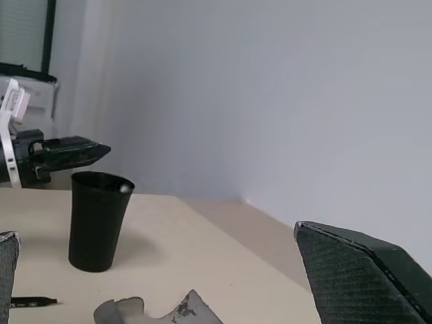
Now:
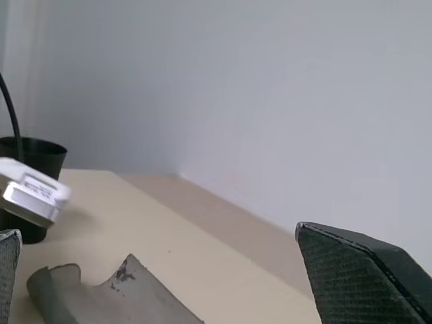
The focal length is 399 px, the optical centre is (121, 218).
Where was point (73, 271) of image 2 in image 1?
[137, 304]
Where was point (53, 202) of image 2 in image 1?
moved
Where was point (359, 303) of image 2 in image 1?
on the gripper
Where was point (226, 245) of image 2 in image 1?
[291, 281]
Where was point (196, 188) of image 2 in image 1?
[262, 217]
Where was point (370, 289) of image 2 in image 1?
on the gripper
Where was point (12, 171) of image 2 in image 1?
moved
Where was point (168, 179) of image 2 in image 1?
[233, 207]
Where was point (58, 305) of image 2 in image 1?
out of view
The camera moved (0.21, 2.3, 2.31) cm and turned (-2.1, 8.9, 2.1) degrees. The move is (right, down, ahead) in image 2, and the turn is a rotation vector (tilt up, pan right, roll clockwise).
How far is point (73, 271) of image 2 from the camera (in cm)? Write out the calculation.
Same point in image 1: (137, 304)
Lens distortion: small
With the camera's turn undone = (137, 304) rotated by (2.1, -8.9, -2.1) degrees = (78, 290)
Shift in y = 290 - 271 = 19 px
Pixels from centre = 290 - 218 = 72 px
Depth = (focal length * move down - pixels from centre * move ahead) / shift = (399 * 2.3 - 72 * 2.31) / 19 = (917.7 - 166.32) / 19 = 751.38 / 19 = 39.5 cm
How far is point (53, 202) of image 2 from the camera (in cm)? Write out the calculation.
Same point in image 1: it moved, so can't triangulate
Depth by eye ≈ 24.9 cm
